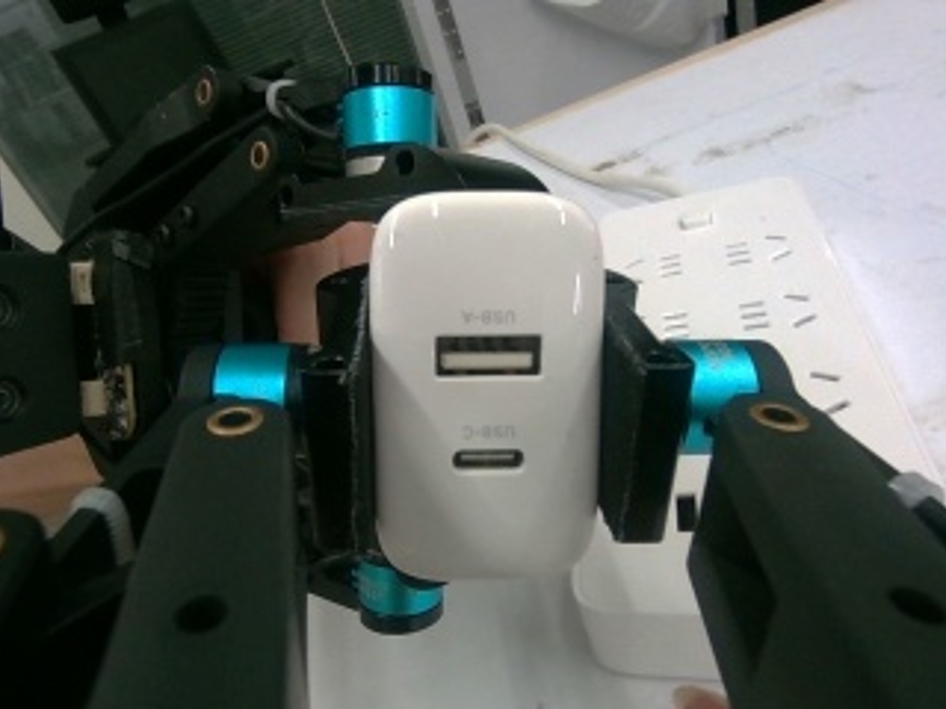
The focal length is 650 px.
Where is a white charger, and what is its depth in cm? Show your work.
Position in the image: (486, 258)
Edge pixels: (487, 193), (487, 577)
Size in the image = 577 - 193 = 384 px
True size ≈ 5.4 cm
Distance from the camera = focal length * true size / size in the image = 650 * 5.4 / 384 = 9.1 cm
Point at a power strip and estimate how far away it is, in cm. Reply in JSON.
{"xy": [722, 252], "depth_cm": 25.4}
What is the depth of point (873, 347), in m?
0.189
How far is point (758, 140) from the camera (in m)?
0.388
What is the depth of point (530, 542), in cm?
9.3
